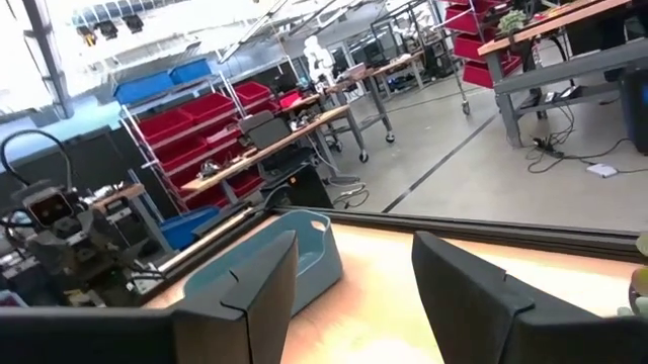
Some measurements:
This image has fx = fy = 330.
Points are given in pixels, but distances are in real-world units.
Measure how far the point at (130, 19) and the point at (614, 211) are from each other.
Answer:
4.63 m
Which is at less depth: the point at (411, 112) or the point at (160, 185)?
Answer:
the point at (160, 185)
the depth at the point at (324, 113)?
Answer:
3.27 m
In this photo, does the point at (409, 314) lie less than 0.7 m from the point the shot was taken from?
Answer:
yes
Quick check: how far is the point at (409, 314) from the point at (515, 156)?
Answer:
2.57 m
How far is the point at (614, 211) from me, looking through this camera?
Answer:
1.54 m
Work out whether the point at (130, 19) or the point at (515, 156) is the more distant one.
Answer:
the point at (130, 19)
